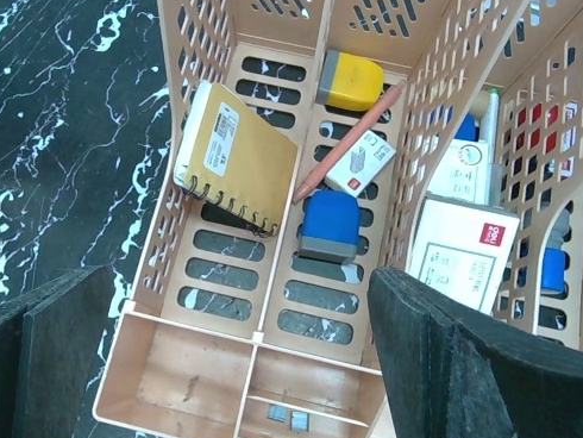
further back: the spot at (563, 339) or the spot at (509, 311): The spot at (563, 339)
camera depth of the spot at (394, 6): 34.7 cm
range offset the spot at (198, 239) behind the spot at (114, 377): 9.6 cm
Euclidean the spot at (328, 85)–the spot at (394, 6): 7.7 cm
the spot at (328, 85) camera depth: 39.1 cm
measured distance the spot at (563, 339) to the spot at (114, 377): 32.8 cm
